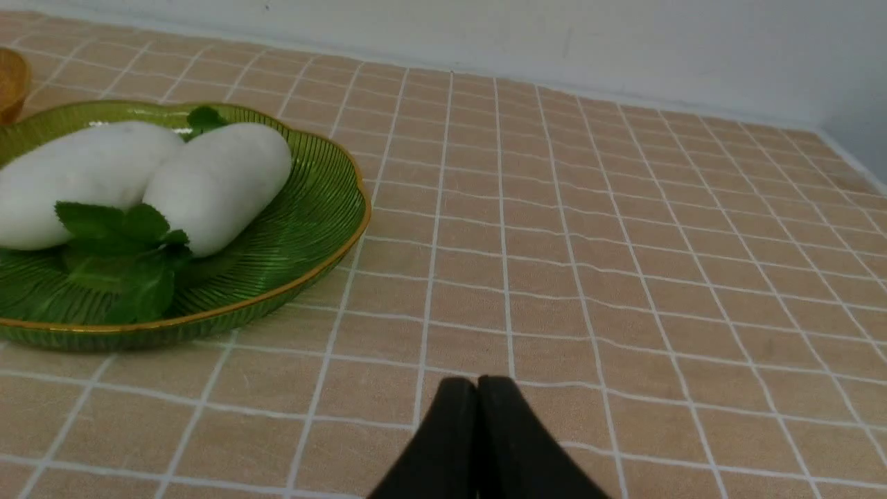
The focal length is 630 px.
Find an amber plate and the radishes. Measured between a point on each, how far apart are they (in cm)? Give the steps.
Amber plate: at (10, 84), depth ≈ 47.4 cm
Radishes: at (159, 180), depth ≈ 35.7 cm
Gap in the image plane ≈ 19.0 cm
Depth gap = 47.4 − 35.7 = 11.7 cm
Total distance = √(gap in the image plane² + depth gap²) = √(19.0² + 11.7²) = 22.3 cm
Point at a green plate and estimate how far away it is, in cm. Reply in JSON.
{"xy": [305, 236], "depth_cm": 39.8}
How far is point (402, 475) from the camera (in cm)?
8.2
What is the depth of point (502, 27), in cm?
70.6
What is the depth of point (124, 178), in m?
0.359
